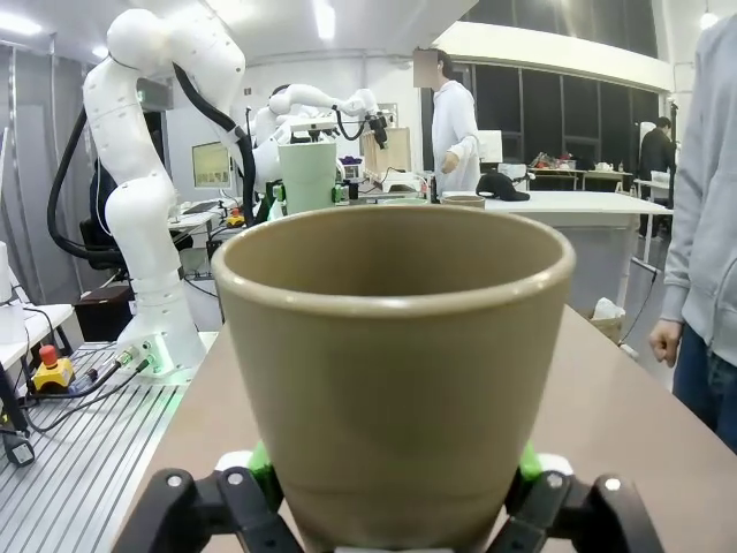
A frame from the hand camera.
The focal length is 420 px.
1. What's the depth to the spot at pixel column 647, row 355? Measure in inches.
~69.4 in
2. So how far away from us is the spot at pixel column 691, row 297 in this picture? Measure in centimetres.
~56.4 cm
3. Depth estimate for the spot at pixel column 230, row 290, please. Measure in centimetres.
~6.7 cm
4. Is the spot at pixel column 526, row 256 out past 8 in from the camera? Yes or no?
No
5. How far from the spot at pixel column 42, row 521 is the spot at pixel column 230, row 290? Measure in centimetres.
~71.6 cm
